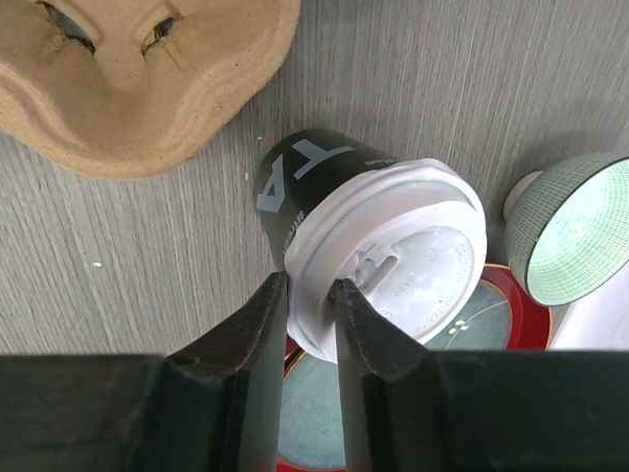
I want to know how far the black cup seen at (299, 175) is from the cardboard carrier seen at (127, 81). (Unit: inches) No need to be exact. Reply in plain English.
The 3D distance between the black cup seen at (299, 175) and the cardboard carrier seen at (127, 81) comes to 3in.
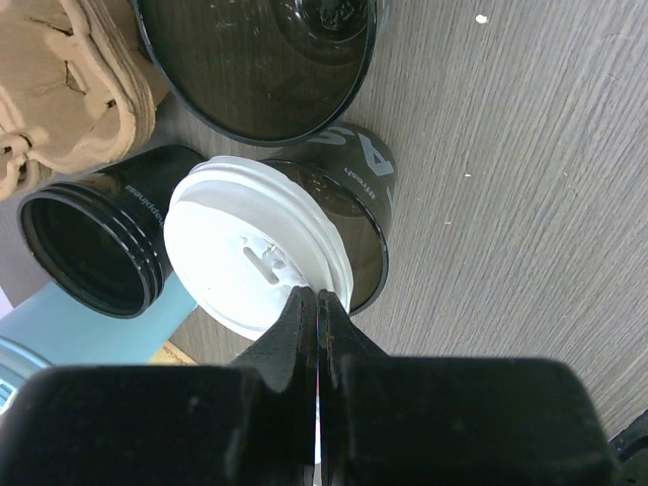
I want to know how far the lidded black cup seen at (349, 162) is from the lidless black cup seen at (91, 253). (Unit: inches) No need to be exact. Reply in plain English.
The 3D distance between the lidded black cup seen at (349, 162) and the lidless black cup seen at (91, 253) comes to 8in.
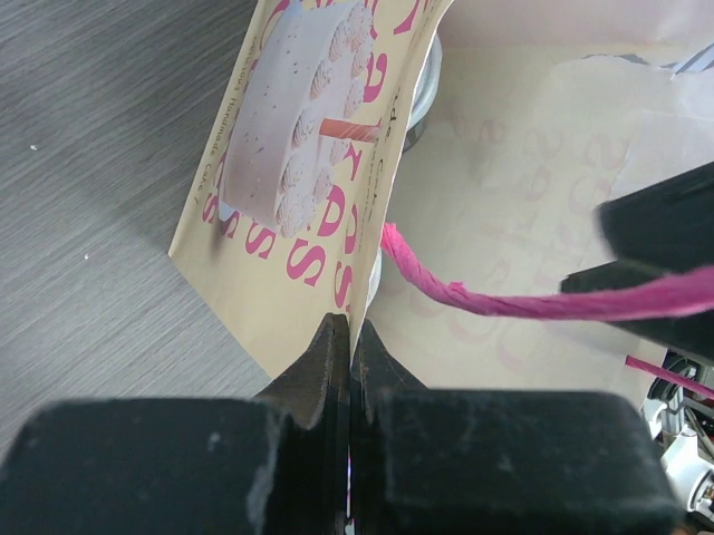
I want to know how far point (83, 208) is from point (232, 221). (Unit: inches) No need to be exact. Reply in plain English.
The 3D distance between point (83, 208) and point (232, 221) comes to 5in.
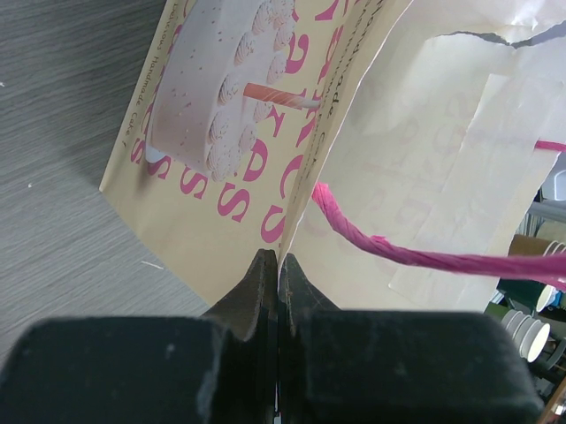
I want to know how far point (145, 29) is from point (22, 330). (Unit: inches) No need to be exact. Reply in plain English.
The 3D distance between point (145, 29) and point (22, 330) comes to 11in.
